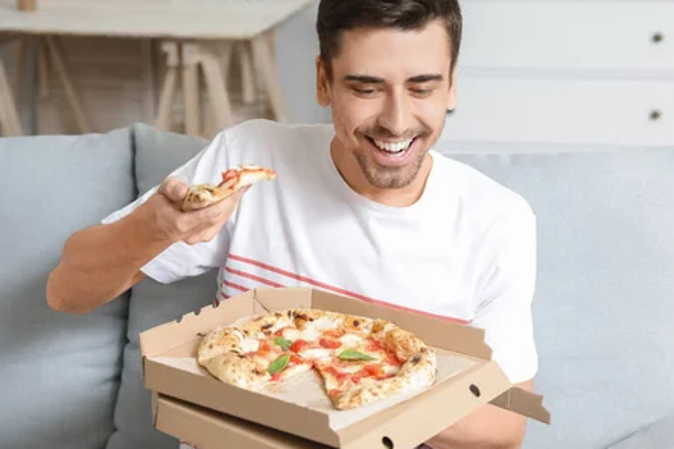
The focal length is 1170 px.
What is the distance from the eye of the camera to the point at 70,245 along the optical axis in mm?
1658

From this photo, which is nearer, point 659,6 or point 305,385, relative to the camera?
point 305,385

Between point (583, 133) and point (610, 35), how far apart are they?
1.07 ft

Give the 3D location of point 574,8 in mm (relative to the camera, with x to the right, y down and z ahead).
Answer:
(752, -685, 3682)

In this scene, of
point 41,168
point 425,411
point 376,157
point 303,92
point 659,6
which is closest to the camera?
point 425,411

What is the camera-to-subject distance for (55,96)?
15.2ft

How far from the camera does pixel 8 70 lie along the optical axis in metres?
4.71

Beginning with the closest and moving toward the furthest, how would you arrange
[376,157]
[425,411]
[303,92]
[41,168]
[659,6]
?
1. [425,411]
2. [376,157]
3. [41,168]
4. [659,6]
5. [303,92]

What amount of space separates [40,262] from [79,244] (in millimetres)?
275

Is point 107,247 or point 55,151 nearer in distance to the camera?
point 107,247

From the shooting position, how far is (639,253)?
68.8 inches

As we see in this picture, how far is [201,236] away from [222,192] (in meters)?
0.12

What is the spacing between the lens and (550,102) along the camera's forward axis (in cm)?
378

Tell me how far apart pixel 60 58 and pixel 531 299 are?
319 cm

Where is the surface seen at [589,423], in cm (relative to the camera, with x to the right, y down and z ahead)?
(38, 30, 174)

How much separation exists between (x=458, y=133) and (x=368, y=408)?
2688 millimetres

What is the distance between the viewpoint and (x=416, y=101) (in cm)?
154

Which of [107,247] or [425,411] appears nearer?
[425,411]

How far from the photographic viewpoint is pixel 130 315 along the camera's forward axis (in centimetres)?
189

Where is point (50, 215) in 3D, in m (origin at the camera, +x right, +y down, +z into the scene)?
(-0.46, -0.01, 1.88)

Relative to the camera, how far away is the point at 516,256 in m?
1.60

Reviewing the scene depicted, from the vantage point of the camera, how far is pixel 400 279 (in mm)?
1590

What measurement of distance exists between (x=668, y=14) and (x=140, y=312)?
2.35 meters
